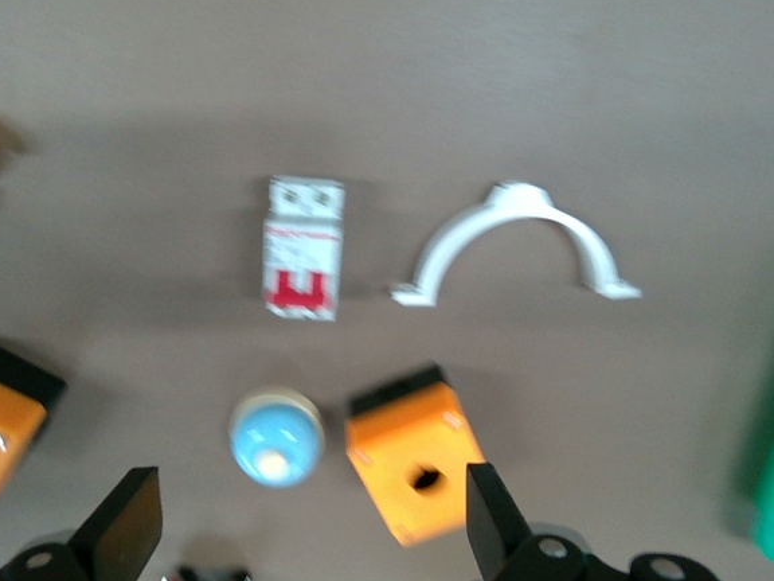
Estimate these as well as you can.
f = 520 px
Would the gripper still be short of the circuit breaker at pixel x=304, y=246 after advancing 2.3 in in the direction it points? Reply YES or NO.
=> YES
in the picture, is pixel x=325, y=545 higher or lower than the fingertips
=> In the picture, pixel x=325, y=545 appears lower than the fingertips.
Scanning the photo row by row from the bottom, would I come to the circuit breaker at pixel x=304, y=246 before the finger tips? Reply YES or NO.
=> NO.
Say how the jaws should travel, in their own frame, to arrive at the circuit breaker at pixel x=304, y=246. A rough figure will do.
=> The hand-frame displacement from the fingertips to the circuit breaker at pixel x=304, y=246 is 1 cm left, 7 cm up and 11 cm forward.
